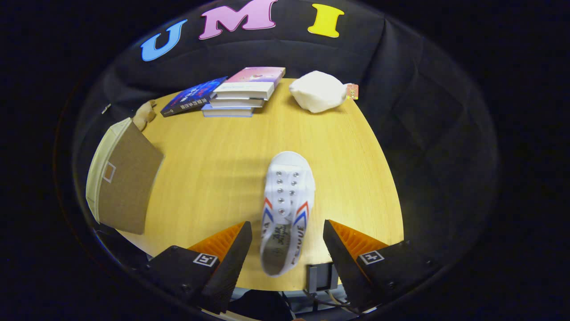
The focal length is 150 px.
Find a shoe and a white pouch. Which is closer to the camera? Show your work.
Shoe: at (287, 210), depth ~ 21.0 cm
White pouch: at (319, 92), depth ~ 34.0 cm
Compare the depths: 21.0 < 34.0
Closer to the camera: shoe
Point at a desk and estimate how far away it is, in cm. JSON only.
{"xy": [213, 174], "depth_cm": 28.8}
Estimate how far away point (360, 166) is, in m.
0.308
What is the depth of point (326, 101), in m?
0.364
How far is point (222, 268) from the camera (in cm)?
6.1
